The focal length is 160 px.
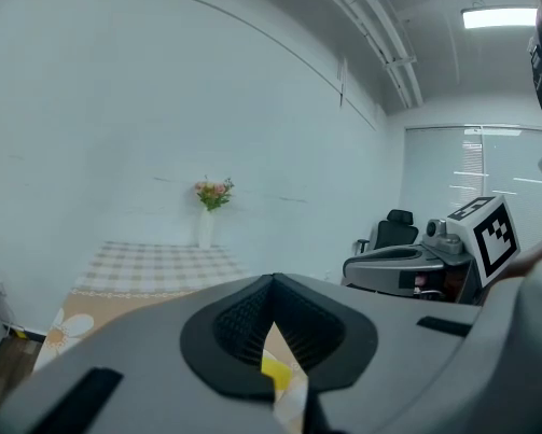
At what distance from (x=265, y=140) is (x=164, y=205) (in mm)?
671

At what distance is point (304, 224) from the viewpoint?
4.132 feet

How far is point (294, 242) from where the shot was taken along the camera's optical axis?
4.071ft

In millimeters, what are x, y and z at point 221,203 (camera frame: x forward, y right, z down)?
(758, -238, -65)

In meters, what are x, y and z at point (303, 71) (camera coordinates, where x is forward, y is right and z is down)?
(0.955, 0.256, -1.118)

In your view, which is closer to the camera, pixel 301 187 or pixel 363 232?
pixel 301 187

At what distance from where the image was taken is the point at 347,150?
1.428m

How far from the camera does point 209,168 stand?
2.538 feet

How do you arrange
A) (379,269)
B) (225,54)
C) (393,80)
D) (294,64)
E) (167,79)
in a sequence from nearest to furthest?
(379,269), (167,79), (225,54), (294,64), (393,80)

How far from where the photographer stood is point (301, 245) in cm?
129.0

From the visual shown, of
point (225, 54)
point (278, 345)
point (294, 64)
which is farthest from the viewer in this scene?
point (294, 64)

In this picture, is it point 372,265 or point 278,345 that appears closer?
point 372,265

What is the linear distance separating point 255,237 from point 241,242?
0.326 feet

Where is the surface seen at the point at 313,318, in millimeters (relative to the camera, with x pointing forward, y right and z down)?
(75, 21, 51)

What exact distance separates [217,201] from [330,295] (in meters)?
0.723

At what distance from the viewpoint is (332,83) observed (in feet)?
3.833

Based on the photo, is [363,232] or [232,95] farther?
[363,232]

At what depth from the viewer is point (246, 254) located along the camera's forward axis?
1013 millimetres

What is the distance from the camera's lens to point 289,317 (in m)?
0.092

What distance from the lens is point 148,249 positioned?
2.071 ft

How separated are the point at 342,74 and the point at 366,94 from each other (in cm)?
61.5

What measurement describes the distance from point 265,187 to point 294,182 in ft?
0.800

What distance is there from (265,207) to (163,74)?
3.050 ft
